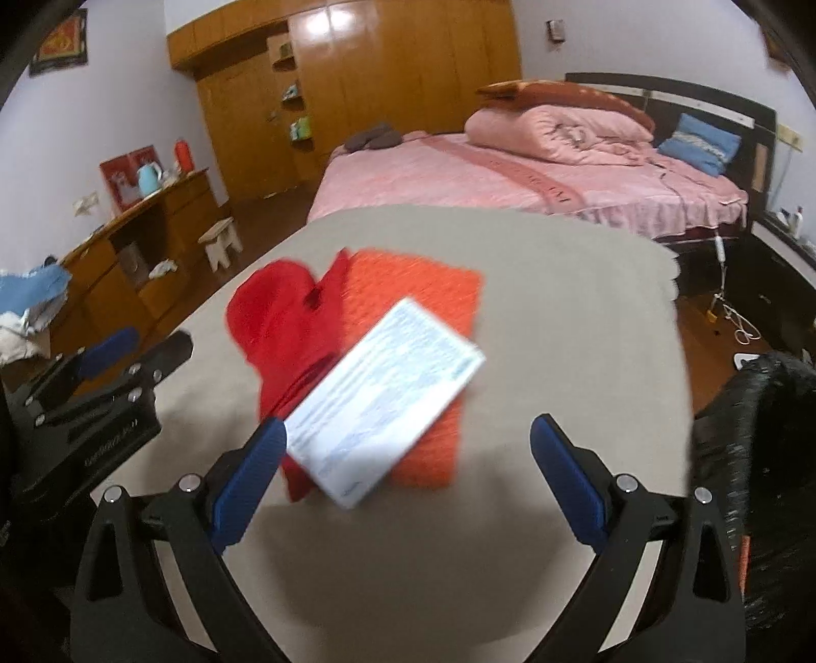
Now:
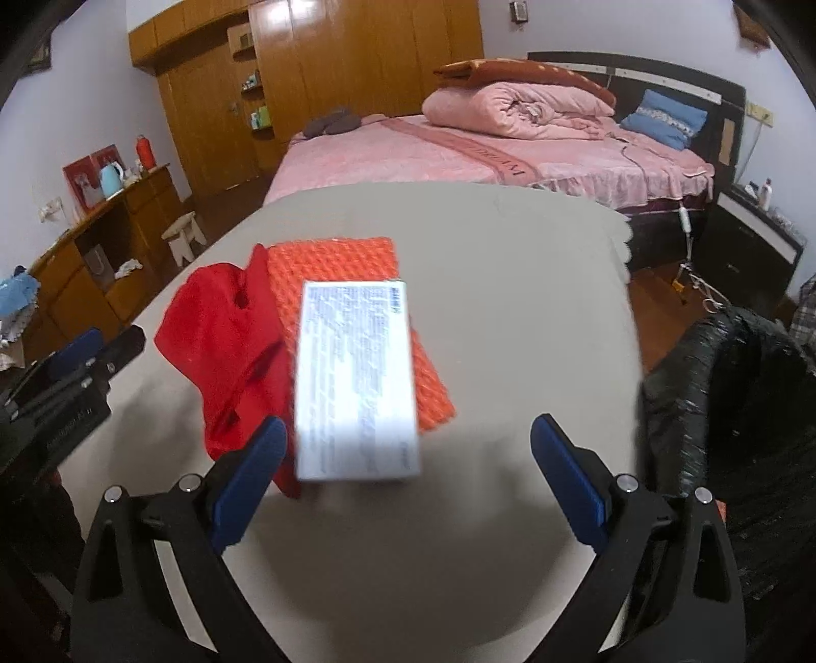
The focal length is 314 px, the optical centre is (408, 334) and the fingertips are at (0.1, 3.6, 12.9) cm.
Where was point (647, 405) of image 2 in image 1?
[699, 449]
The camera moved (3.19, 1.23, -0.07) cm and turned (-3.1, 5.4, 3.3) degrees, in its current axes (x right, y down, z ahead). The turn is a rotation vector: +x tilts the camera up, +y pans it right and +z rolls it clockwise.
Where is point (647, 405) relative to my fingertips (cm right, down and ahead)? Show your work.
Match in image 1: (699, 449)
Lens distortion: too large to triangulate
Estimated depth: about 14.5 cm
Right of the camera: about 14.4 cm
Down from the camera: about 4.3 cm
From the fingertips = (right, down, depth) - fingertips = (14.4, 4.3, 14.5) - (0.1, 3.6, 12.9) = (14.3, 0.7, 1.6) cm
Would closing now pinch that exact spot? no
